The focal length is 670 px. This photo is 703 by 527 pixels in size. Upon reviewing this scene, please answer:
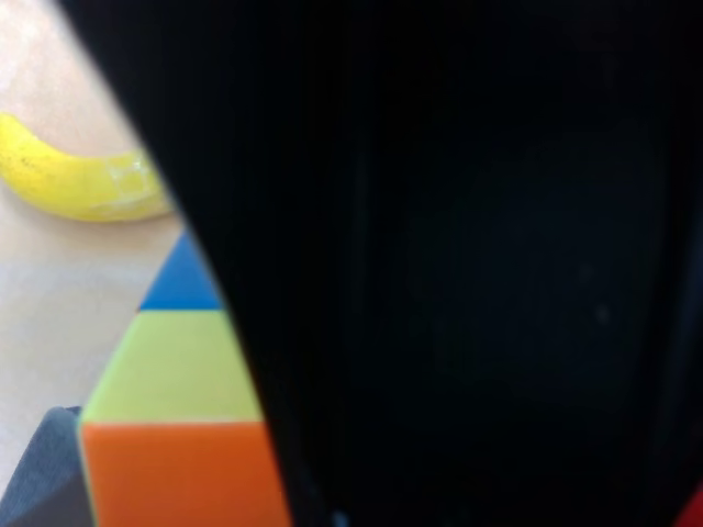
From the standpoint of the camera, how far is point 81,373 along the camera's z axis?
1.210 feet

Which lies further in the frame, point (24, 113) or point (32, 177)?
point (24, 113)

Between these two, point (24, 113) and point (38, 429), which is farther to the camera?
point (24, 113)

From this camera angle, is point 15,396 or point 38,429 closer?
point 38,429

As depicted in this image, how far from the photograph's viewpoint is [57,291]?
0.377 m

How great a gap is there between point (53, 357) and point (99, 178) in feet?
0.345

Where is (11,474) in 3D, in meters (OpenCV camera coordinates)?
(-0.187, 0.114, 0.368)

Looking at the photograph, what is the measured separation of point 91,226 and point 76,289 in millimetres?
36

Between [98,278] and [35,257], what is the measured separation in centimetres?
4.1

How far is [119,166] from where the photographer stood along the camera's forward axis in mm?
345

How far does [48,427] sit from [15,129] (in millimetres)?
161

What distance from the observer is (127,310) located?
36.9 centimetres

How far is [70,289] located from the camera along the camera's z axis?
37.6 centimetres

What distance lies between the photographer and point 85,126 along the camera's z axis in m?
0.389

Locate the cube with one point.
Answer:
(176, 423)

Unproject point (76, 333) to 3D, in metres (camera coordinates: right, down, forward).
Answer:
(-0.153, 0.038, 0.372)

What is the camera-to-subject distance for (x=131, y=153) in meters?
0.348

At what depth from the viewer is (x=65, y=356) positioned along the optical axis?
0.372 metres
